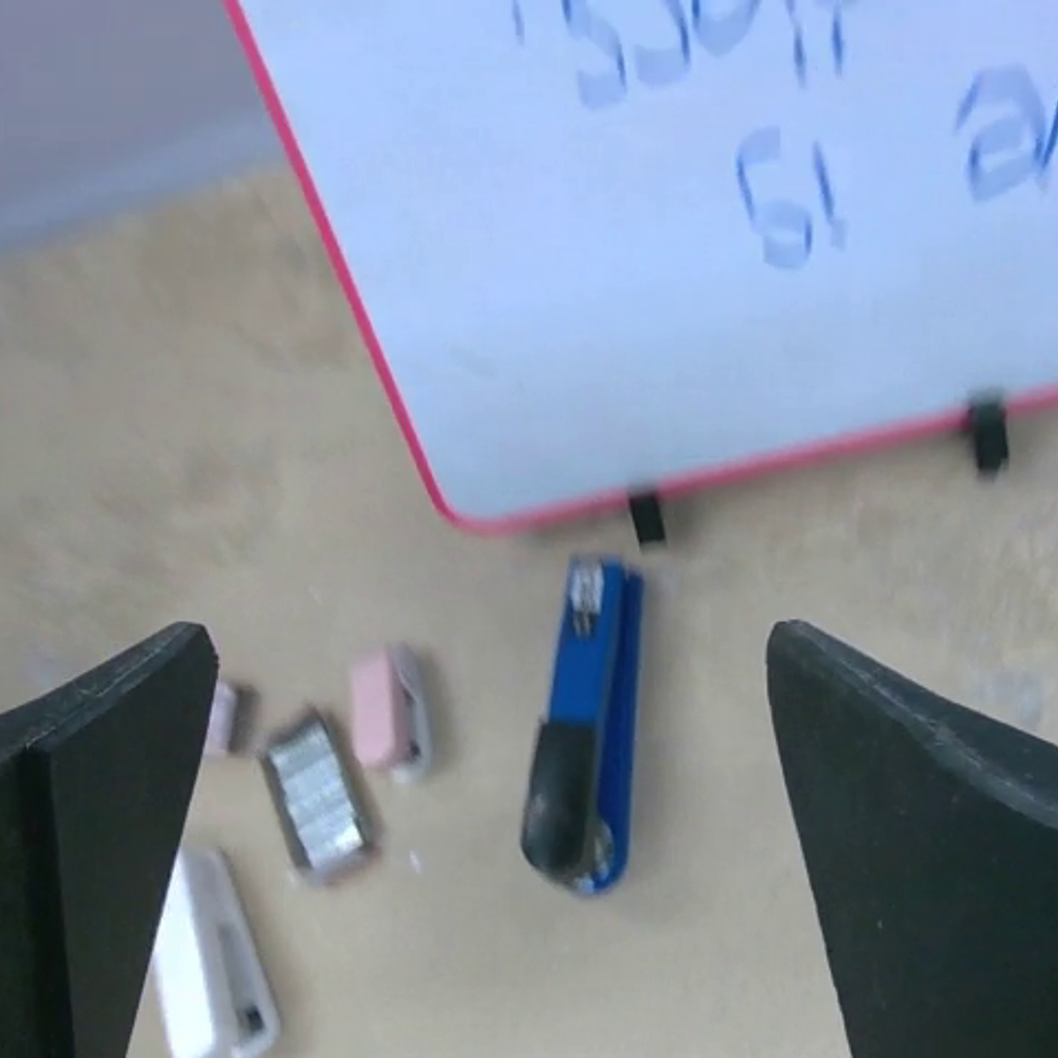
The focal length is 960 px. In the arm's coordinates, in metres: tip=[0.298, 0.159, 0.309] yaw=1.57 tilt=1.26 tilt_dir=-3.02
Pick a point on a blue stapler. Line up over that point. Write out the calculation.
Blue stapler: pixel (574, 832)
Where the gripper would land: (756, 796)
Error right in the picture ≈ -0.067 m
Error up in the picture ≈ -0.016 m
Picture right, in the arm's axes = (cos(yaw), sin(yaw)) = (cos(1.57), sin(1.57)) = (0.001, 1.000)
Picture up, in the arm's axes = (-sin(yaw), cos(yaw)) = (-1.000, 0.001)
Move = error right * picture right + error up * picture up = -0.067 * (0.001, 1.000) + (-0.016) * (-1.000, 0.001) = (0.016, -0.067) m
Target = tip + move = (0.298, 0.159) + (0.016, -0.067) = (0.314, 0.092) m
Distance to move = sqrt(0.016^2 + (-0.067)^2) = 0.069 m
Lined up already (within 0.02 m)? 0.069 >= 0.02, so no
